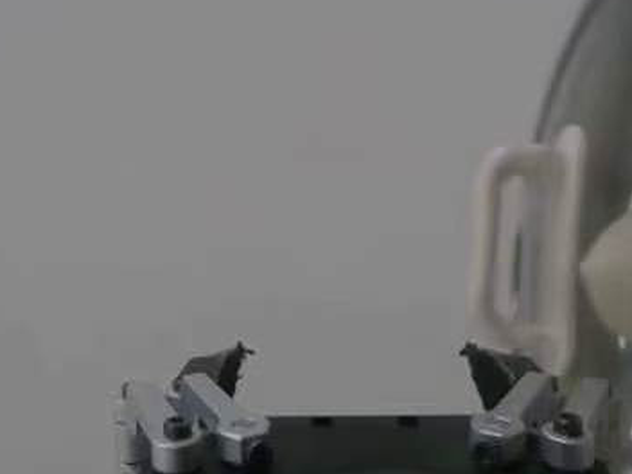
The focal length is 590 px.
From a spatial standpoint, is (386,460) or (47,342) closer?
(386,460)

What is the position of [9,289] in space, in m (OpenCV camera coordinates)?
(-0.316, 0.054, 0.613)

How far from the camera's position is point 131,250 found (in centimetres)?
62.0

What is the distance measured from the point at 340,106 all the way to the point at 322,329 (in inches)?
9.36

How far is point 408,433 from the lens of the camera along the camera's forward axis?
0.539 feet

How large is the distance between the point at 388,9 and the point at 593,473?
58.3 centimetres

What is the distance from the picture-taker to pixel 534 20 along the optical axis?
642mm

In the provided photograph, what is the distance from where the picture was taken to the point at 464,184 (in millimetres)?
630

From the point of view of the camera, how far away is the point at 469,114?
634mm

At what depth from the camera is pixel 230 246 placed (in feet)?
2.04

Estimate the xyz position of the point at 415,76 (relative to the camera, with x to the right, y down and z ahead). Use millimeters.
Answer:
(109, -175, 638)

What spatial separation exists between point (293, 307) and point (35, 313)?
0.875 feet

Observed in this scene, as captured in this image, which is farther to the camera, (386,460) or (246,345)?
(246,345)

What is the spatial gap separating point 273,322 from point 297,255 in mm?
73

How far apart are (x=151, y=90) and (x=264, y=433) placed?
54.7 centimetres

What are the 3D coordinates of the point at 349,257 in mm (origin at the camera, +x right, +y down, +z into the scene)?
(35, 21, 621)

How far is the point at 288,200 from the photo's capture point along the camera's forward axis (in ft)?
2.06

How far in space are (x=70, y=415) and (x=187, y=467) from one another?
1.704 ft

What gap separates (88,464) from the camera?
60.3 centimetres

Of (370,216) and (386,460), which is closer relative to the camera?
(386,460)

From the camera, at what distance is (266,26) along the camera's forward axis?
2.102 feet
